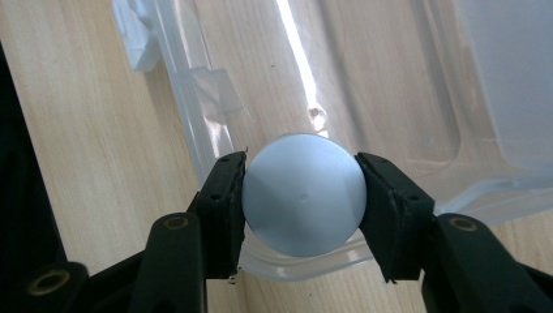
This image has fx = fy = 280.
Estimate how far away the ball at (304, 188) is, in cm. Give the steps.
Physical size ≈ 3.7 cm
Endpoints: (304, 134), (304, 257)
Size in the image = 257 − 134 = 123 px
Depth = focal length × physical size ÷ size in the image = 280 × 3.7 ÷ 123 = 8.4 cm
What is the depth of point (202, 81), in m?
0.22
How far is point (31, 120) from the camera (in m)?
0.22
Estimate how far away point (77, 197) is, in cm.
22.3
